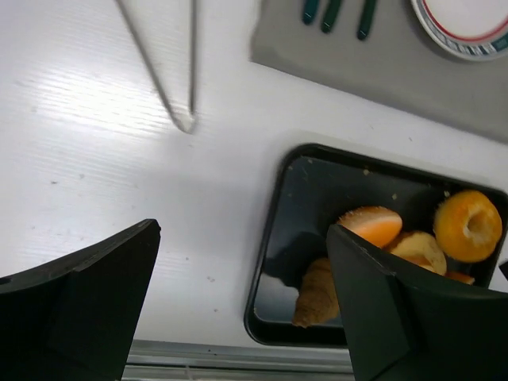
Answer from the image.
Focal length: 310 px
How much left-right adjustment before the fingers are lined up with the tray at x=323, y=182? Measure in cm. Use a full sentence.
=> Compared with the fingertips, the tray at x=323, y=182 sits off to the side by 8.5 cm to the right.
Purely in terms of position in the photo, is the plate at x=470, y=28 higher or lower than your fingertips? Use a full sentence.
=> The plate at x=470, y=28 is higher in the photo.
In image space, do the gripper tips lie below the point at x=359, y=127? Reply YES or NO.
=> YES.
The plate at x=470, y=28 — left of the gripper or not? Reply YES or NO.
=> NO
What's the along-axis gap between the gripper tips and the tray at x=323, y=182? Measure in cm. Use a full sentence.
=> Looking down the gripper's axis, the fingertips are behind the tray at x=323, y=182 by 16.0 cm.
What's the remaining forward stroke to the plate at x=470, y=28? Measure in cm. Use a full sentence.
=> The axial distance from the jaws to the plate at x=470, y=28 is 29.5 cm.
